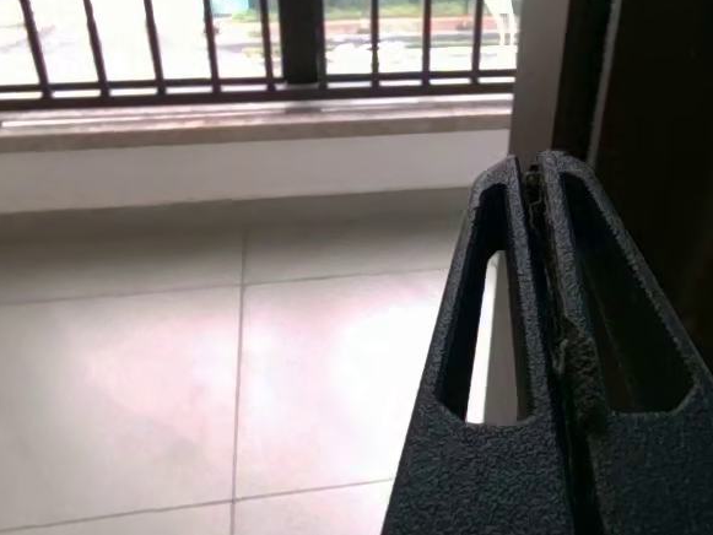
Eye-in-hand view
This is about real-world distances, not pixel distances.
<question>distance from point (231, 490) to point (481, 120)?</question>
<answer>Roughly 0.99m</answer>
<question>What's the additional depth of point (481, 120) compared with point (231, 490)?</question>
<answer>Roughly 0.45m</answer>
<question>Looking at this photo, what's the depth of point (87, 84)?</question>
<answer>Roughly 1.93m</answer>
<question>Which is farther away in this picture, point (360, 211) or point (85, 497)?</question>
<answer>Point (360, 211)</answer>
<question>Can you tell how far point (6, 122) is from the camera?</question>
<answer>Roughly 1.83m</answer>
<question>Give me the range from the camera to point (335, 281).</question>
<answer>Roughly 1.76m</answer>
